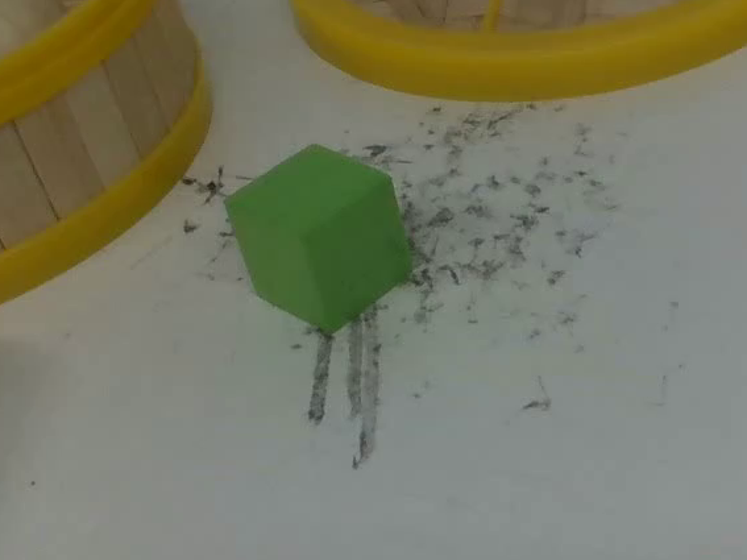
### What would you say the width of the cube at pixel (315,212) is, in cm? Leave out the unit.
4.9

